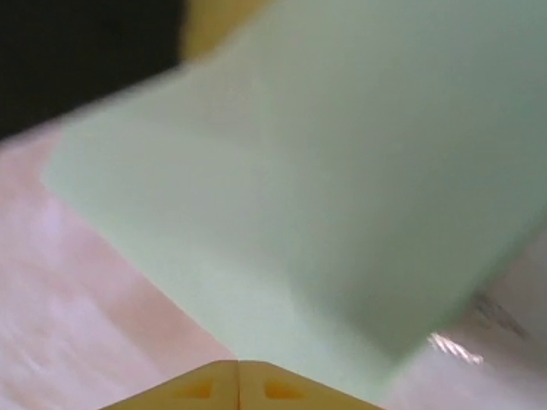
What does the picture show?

A blurry close-up of a pale green sheet on a pinkish surface, with yellow gripper tips at the bottom and a dark shape in the upper left corner.

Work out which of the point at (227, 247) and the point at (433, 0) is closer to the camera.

The point at (433, 0).

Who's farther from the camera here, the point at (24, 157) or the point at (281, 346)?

The point at (24, 157).

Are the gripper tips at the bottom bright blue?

No, the gripper tips at the bottom are yellow.

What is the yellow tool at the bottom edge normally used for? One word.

Gripping

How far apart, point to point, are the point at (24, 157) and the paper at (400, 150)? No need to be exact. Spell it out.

Ten centimetres.

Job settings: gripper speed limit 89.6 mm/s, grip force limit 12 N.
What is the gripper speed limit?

89.6 mm/s

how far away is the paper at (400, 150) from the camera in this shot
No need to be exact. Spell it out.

Ten centimetres.

